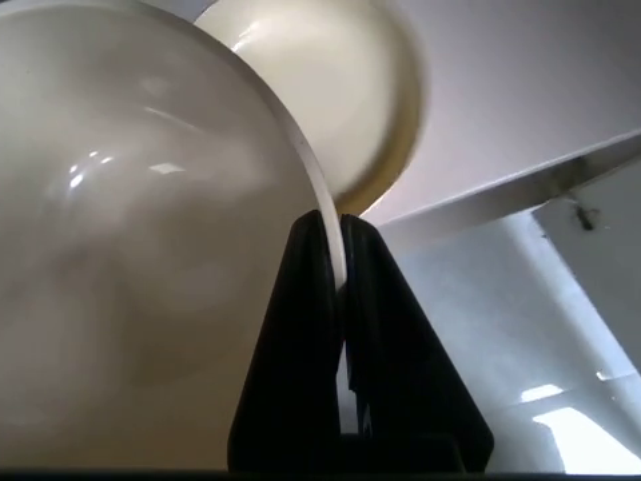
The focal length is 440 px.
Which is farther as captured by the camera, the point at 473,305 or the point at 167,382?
the point at 473,305

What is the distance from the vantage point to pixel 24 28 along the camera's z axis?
0.404ft

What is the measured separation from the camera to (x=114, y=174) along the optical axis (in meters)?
0.168

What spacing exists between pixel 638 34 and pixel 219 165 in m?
0.200

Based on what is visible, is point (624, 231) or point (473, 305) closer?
point (624, 231)

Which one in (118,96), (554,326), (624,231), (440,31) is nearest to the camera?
(118,96)

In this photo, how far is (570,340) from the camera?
1.943 feet

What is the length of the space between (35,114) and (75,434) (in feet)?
0.369

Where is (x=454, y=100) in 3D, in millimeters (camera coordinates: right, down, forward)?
(66, -69, 220)

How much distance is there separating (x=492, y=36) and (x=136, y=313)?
8.19 inches

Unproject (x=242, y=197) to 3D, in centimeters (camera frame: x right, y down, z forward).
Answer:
(-2.9, -1.6, 16.1)

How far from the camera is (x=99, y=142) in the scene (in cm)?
16.2

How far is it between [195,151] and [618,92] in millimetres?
191

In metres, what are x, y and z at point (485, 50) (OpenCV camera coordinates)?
(0.080, -0.093, 0.218)

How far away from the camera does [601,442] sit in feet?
1.896

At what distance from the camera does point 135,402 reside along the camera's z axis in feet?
0.529

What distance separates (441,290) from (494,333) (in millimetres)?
90

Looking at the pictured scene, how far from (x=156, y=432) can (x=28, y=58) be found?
13.0cm

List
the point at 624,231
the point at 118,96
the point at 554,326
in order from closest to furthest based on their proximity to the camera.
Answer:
1. the point at 118,96
2. the point at 624,231
3. the point at 554,326

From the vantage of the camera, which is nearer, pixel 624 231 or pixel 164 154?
pixel 164 154

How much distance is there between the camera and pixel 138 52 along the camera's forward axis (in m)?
0.130

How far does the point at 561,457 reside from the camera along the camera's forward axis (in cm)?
58.4

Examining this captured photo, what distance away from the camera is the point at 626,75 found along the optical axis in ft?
0.678
